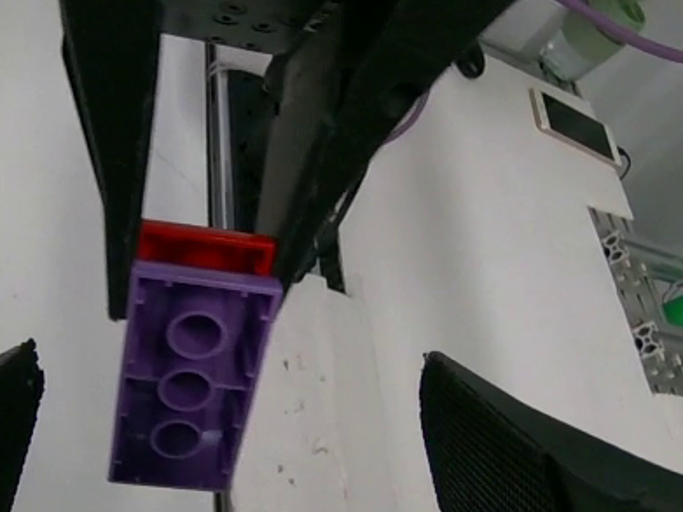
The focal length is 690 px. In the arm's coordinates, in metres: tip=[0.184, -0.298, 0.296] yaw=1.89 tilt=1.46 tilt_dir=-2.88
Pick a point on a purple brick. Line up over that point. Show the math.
Purple brick: at (198, 324)
Spot straight below the gripper: (210, 375)
Offset right in the picture ≈ -0.007 m
Offset up in the picture ≈ 0.008 m
Picture right, in the arm's axes = (cos(yaw), sin(yaw)) = (cos(1.89), sin(1.89)) = (-0.314, 0.949)
Picture up, in the arm's axes = (-sin(yaw), cos(yaw)) = (-0.949, -0.314)
Move = offset right × picture right + offset up × picture up = -0.007 × (-0.314, 0.949) + 0.008 × (-0.949, -0.314) = (-0.005, -0.009) m
New position = tip + move = (0.184, -0.298) + (-0.005, -0.009) = (0.179, -0.307) m
Distance to move = √((-0.005)² + (-0.009)²) = 0.010 m
Lined up already (within 0.02 m)? 0.010 < 0.02, so yes
